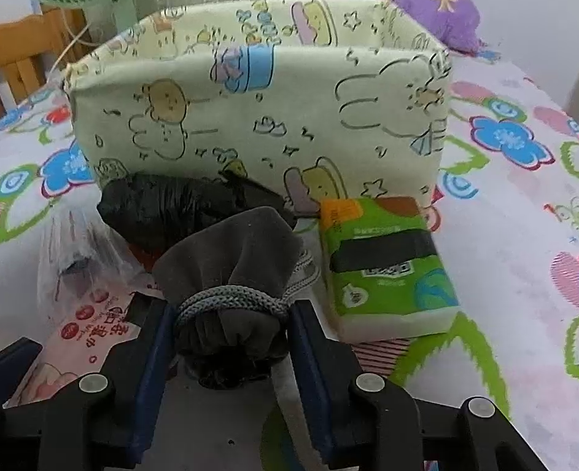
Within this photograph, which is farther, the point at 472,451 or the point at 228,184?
the point at 228,184

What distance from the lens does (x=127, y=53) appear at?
213 mm

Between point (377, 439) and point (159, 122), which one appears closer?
point (377, 439)

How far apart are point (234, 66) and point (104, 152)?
88 mm

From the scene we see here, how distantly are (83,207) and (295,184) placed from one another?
15.1 cm

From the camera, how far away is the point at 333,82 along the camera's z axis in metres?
0.152

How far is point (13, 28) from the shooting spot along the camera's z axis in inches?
20.43

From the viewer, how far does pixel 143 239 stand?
7.07 inches

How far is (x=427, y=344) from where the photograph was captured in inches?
6.13

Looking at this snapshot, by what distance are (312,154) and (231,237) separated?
0.074m

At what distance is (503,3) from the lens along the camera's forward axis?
0.513 m

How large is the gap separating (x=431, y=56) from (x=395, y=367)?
0.132m

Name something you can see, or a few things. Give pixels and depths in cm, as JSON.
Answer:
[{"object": "bin", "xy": [258, 114], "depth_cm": 16.7}]

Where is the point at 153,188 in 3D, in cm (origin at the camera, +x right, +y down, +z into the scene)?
(-6.5, -2.3, 17.4)

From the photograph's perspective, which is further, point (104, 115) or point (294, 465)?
point (104, 115)

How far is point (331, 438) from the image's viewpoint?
6.9 centimetres

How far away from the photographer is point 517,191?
0.228 m

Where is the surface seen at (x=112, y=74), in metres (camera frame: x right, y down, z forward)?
(-0.081, -0.075, 0.150)
